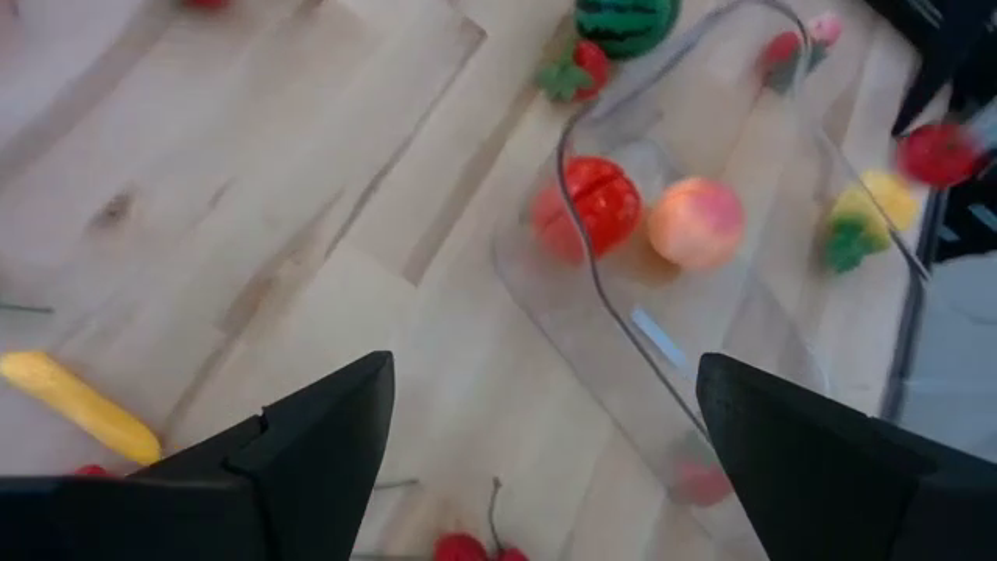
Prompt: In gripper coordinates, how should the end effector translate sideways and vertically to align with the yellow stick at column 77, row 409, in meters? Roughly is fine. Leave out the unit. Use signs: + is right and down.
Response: [-0.17, 0.05]

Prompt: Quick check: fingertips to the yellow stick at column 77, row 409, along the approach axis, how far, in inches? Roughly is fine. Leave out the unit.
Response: 3

